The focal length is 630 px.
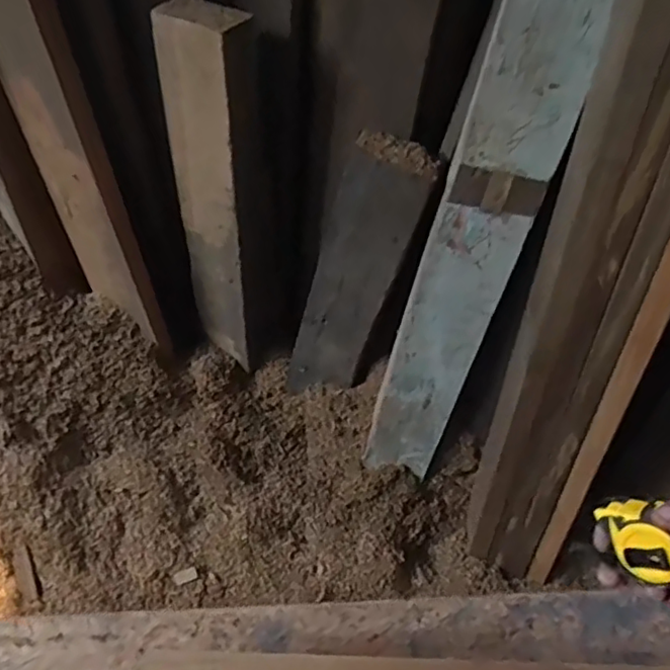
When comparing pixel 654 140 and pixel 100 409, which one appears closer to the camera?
pixel 654 140

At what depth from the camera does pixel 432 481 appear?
1204mm

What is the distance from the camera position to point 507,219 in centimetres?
84.4

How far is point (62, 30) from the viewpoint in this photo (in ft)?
2.66

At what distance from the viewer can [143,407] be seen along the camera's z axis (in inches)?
46.72

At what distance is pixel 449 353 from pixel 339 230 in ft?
0.86

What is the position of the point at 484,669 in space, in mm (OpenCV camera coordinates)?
(137, 308, 578)

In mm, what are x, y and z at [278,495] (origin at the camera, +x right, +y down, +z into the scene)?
(-105, 300, 1175)

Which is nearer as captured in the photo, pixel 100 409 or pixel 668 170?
pixel 668 170

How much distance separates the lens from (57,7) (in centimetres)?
79.6

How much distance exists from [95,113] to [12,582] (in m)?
0.77

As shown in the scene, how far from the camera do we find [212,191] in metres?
0.94

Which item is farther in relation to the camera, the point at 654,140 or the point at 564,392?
the point at 564,392

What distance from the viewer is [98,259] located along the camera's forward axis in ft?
3.46

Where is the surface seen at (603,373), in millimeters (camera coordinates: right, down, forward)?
(357, 52, 835)

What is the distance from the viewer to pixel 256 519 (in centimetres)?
113.9

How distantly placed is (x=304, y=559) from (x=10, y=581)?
0.49m

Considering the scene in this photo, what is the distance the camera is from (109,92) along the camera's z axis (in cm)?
91.4

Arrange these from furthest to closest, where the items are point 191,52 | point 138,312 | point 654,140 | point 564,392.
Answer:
point 138,312, point 564,392, point 191,52, point 654,140

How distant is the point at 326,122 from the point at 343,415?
0.53 meters

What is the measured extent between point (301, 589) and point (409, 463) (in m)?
0.29

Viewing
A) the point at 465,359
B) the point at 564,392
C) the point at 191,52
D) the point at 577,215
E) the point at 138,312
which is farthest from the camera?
the point at 138,312

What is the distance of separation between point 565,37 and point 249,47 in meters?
0.43
